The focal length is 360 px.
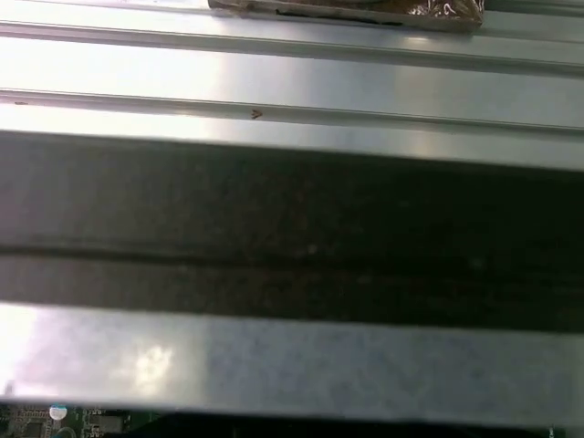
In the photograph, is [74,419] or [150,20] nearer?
[74,419]

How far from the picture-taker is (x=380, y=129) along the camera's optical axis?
211 mm

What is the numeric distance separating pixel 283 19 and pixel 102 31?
10.5 cm

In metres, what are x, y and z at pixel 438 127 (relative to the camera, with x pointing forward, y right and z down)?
(0.212, 0.088, -0.056)

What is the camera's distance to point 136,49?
20.7 centimetres

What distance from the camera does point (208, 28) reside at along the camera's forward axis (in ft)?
0.691

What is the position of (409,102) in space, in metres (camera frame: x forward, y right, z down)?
(0.211, 0.070, -0.071)

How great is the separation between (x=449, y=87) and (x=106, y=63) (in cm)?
20.0

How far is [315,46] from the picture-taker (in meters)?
0.212

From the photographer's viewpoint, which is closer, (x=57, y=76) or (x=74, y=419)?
(x=74, y=419)

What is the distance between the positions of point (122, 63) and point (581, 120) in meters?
0.270

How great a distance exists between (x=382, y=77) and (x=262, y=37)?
0.074 m

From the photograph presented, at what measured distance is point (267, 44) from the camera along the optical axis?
0.694ft

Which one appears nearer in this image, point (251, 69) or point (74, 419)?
point (74, 419)

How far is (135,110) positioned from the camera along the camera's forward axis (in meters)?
0.206

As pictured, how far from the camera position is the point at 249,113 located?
8.28 inches

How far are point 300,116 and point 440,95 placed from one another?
84mm

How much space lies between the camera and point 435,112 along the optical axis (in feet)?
0.694

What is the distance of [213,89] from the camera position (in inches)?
8.18

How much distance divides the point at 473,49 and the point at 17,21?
26.5 centimetres

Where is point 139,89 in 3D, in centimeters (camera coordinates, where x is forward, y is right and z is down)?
(20.5, -8.6, -7.6)
